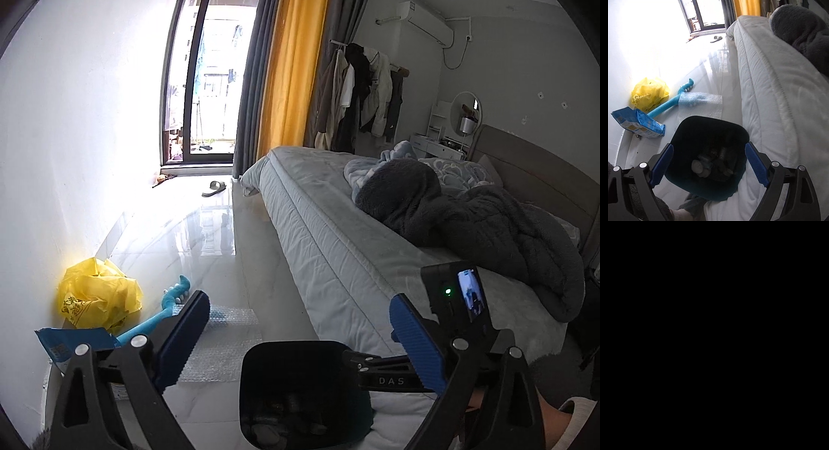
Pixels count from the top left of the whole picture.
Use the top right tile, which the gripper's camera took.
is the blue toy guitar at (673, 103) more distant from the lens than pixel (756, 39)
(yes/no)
Yes.

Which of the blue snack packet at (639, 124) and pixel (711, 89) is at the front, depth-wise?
The blue snack packet at (639, 124).

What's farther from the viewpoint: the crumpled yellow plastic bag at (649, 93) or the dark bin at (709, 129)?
The crumpled yellow plastic bag.

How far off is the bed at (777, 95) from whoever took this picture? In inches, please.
Approximately 6.0 in.

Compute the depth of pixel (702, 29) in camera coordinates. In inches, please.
Approximately 64.7 in.

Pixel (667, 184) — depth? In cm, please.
Approximately 43.1 cm.

